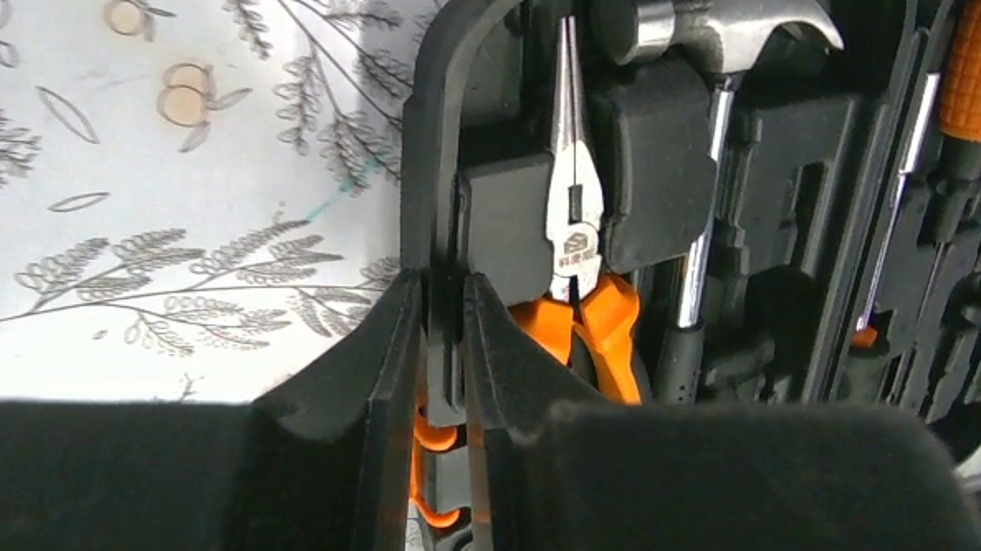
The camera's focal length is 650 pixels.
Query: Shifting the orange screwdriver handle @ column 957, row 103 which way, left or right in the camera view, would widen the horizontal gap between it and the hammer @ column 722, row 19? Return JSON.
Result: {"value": "right"}
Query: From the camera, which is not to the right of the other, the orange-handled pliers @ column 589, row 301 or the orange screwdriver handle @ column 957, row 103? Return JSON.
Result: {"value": "the orange-handled pliers"}
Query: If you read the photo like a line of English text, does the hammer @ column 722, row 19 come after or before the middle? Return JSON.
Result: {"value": "after"}
